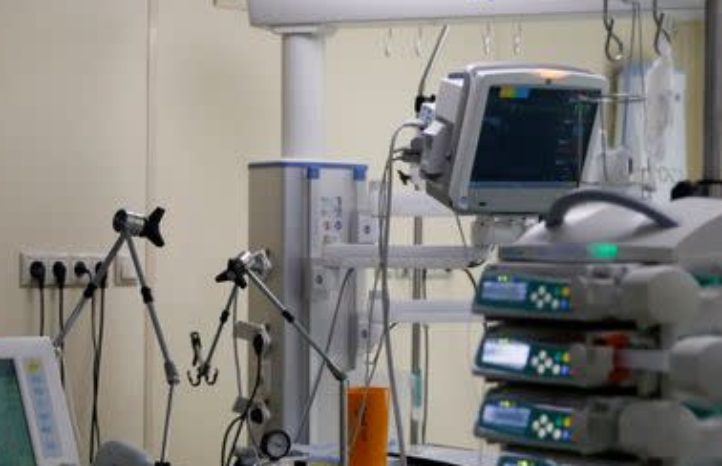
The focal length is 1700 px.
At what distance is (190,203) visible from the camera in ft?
16.4

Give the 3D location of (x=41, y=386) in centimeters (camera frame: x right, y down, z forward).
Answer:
(-61, 29, 327)

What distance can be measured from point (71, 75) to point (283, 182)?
72 cm

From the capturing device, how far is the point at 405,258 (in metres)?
4.00

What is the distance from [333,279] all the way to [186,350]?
792 mm

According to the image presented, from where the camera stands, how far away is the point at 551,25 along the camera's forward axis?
6.17 metres

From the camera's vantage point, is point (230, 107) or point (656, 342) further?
point (230, 107)

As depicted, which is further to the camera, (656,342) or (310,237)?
(310,237)

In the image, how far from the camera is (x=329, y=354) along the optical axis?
4345 mm

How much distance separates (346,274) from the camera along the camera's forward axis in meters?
4.39

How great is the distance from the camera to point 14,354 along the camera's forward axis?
3270mm

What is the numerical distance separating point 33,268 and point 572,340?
2.77 m

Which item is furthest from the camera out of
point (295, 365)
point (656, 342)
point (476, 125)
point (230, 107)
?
point (230, 107)

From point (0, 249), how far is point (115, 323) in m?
0.42

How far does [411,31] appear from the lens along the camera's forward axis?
5.74m

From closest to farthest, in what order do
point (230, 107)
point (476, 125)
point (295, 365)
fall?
point (476, 125) → point (295, 365) → point (230, 107)

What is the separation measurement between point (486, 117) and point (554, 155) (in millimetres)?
195

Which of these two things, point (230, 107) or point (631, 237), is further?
point (230, 107)

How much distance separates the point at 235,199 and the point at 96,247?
547mm

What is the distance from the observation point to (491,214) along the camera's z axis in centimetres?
376

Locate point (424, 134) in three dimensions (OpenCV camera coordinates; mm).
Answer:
(141, -216, 3749)

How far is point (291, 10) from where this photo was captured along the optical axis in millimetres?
4649

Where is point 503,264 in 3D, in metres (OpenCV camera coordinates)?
(0.18, 0.04, 2.09)
